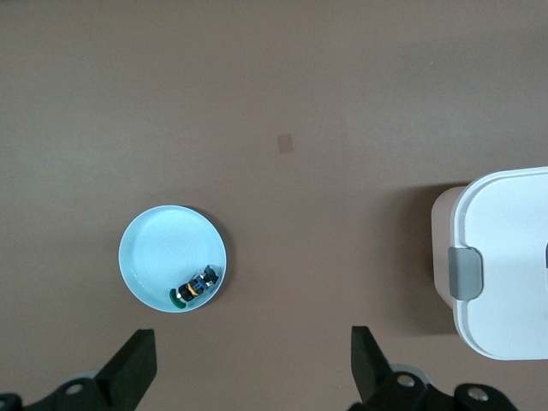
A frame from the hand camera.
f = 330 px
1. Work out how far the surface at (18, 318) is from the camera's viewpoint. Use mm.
605
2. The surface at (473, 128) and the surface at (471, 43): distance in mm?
133
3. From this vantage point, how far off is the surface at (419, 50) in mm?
522
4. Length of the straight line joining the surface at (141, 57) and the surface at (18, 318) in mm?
520
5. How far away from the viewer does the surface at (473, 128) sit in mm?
527
